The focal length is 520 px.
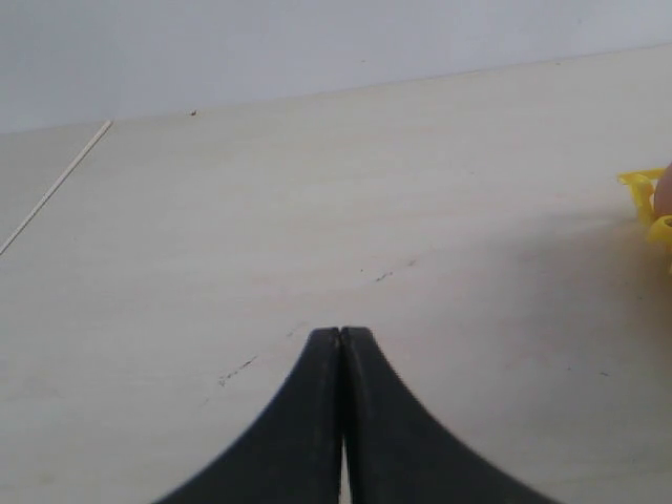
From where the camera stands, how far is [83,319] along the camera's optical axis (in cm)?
38.3

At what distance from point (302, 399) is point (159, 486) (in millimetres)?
227

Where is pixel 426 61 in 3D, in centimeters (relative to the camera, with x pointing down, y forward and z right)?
(-20.5, 63.5, 11.3)

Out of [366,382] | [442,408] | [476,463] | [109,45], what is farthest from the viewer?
[109,45]

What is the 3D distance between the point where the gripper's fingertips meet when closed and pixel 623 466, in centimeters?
19.7

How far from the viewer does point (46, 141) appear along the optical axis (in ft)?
2.185

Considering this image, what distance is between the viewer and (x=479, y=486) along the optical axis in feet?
0.198

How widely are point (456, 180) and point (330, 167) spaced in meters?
0.125

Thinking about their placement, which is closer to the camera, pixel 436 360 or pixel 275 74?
pixel 436 360

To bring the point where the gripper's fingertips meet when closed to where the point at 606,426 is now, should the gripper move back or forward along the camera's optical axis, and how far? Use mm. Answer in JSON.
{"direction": "forward", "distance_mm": 139}

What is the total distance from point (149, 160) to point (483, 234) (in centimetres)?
37.9

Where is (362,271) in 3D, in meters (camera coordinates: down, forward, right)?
(0.031, 0.379, 0.021)

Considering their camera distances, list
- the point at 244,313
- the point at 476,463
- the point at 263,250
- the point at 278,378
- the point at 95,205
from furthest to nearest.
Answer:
1. the point at 95,205
2. the point at 263,250
3. the point at 244,313
4. the point at 278,378
5. the point at 476,463

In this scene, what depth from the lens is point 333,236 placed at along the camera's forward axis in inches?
16.45

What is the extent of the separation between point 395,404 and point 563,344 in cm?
25.4

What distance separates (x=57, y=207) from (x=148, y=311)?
0.719 feet

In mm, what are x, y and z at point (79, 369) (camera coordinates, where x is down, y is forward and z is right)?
(93, 345, -168)

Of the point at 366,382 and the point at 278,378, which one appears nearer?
the point at 366,382

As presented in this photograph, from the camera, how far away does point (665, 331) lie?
29.7cm

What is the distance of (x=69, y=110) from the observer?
2.250 feet

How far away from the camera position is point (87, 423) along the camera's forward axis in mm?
309

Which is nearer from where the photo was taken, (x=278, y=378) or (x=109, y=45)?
(x=278, y=378)

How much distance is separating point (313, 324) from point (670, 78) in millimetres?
492

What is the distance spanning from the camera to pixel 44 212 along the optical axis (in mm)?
520

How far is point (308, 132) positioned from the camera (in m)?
0.580

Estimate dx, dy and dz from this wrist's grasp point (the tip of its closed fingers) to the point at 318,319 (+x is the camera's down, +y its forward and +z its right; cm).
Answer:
(2.9, 22.5, -1.2)

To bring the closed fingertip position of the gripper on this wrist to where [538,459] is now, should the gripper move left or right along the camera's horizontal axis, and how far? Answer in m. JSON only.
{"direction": "right", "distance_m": 0.097}
